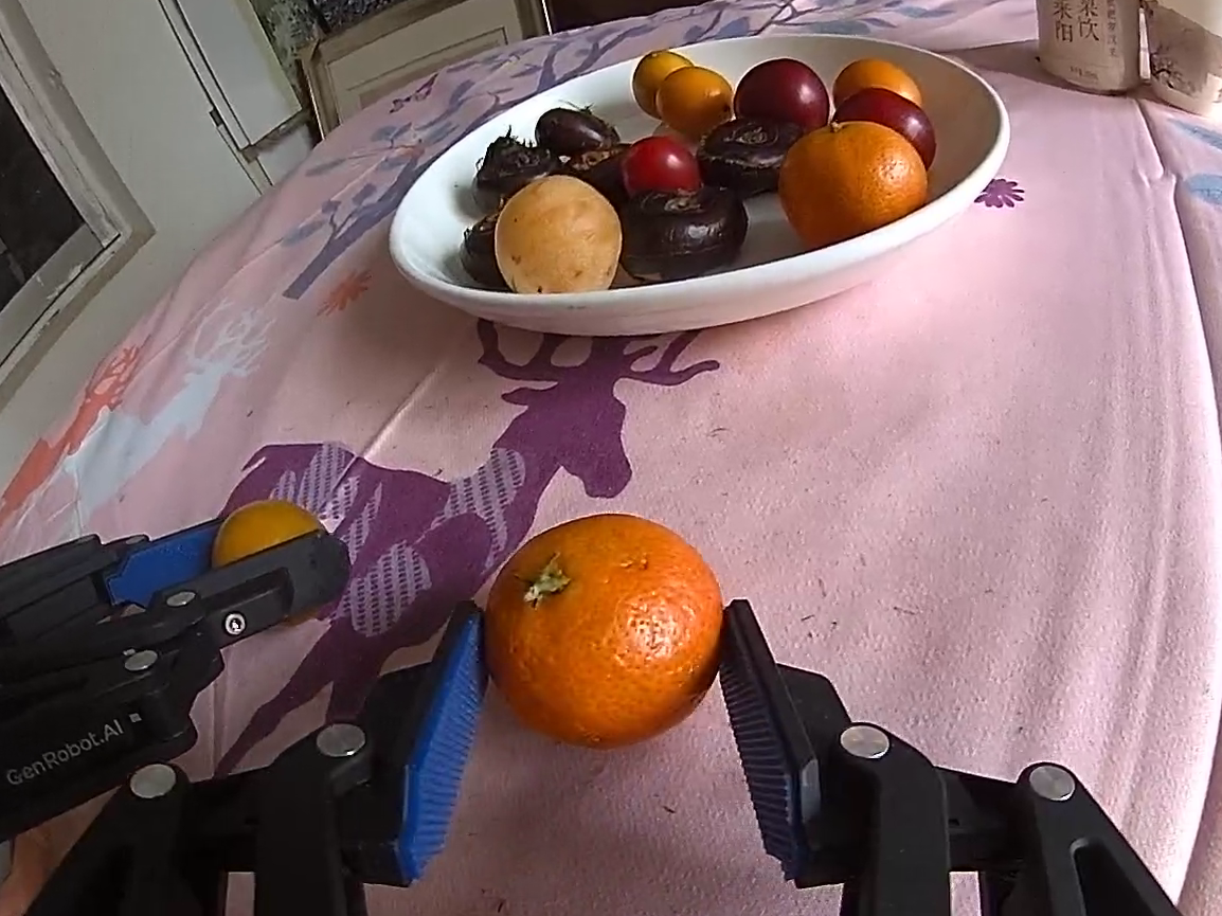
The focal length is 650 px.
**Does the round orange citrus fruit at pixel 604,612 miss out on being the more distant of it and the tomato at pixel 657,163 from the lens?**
Yes

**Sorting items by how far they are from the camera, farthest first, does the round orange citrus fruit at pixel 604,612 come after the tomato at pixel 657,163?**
Yes

